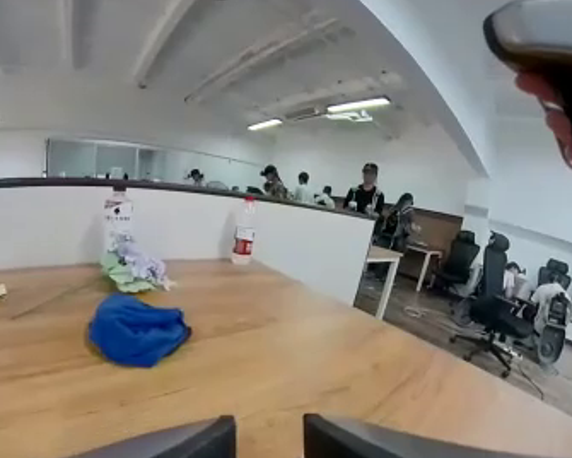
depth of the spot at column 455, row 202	4124 mm
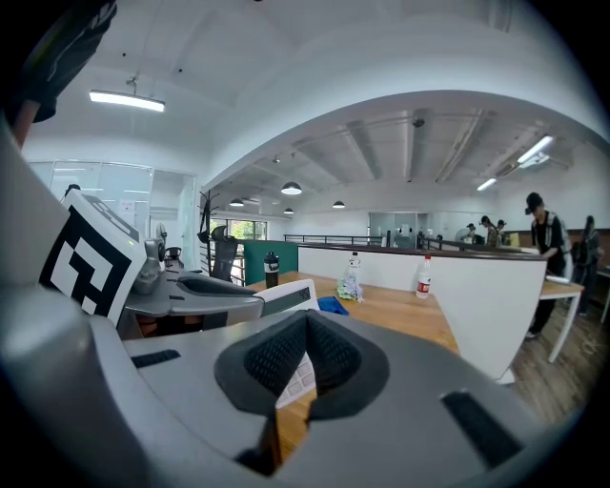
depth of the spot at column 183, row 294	92 mm
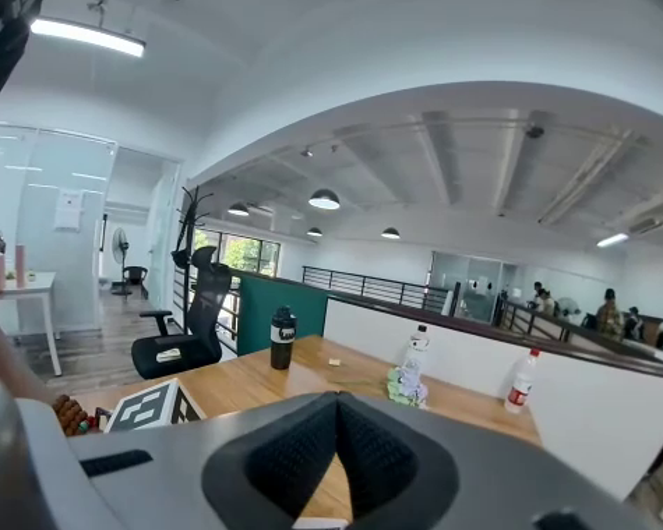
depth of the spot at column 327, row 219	6042 mm
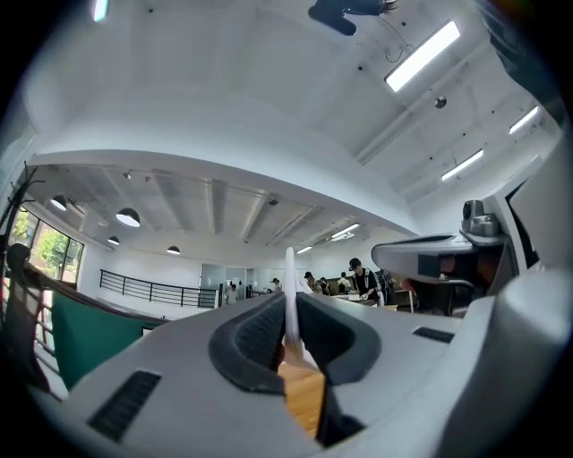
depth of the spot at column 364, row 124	1818 mm
